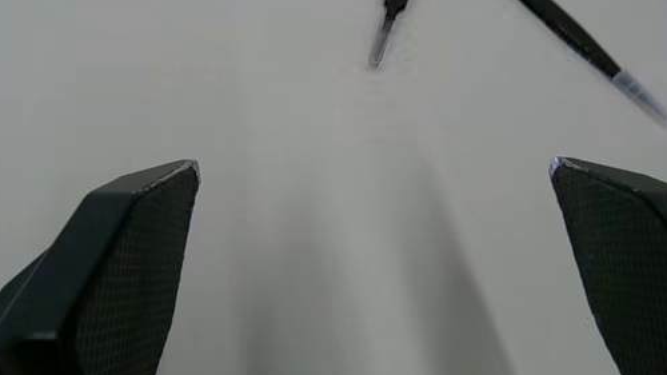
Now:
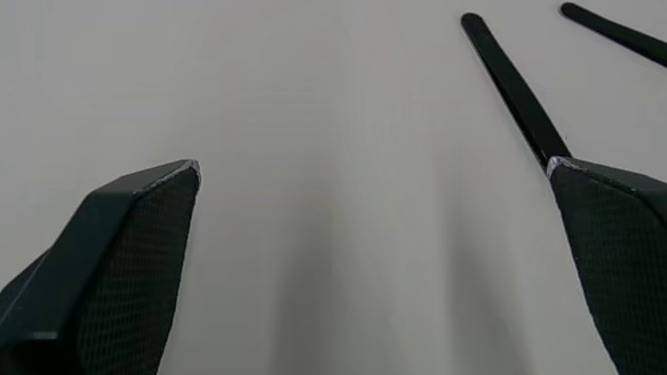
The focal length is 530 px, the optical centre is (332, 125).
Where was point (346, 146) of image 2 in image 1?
[416, 48]
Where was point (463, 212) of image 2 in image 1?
[525, 83]
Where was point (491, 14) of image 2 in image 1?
out of view
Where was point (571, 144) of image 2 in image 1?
[582, 26]
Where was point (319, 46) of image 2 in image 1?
out of view
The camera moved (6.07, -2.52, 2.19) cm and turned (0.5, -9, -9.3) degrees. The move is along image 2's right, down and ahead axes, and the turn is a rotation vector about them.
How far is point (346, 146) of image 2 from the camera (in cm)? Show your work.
In image 1: (416, 48)
Lens distortion: small
Without the rotation = (416, 48) rotated by (-0.5, 9, 9.3) degrees = (515, 72)
Disparity in x = 515 - 346 = 169 px
Pixels from centre = 515 - 332 = 183 px
Depth = (focal length * move right - pixels from centre * move ahead) / disparity = (530 * 6.07 - 183 * 2.19) / 169 = (3217.1 - 400.77) / 169 = 2816.33 / 169 = 16.7 cm
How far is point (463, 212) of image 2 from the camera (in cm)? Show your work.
In image 1: (525, 83)
Lens distortion: small
Without the rotation = (525, 83) rotated by (-0.5, 9, 9.3) degrees = (630, 126)
Disparity in x = 630 - 463 = 167 px
Pixels from centre = 630 - 332 = 298 px
Depth = (focal length * move right - pixels from centre * move ahead) / disparity = (530 * 6.07 - 298 * 2.19) / 167 = (3217.1 - 652.62) / 167 = 2564.48 / 167 = 15.4 cm
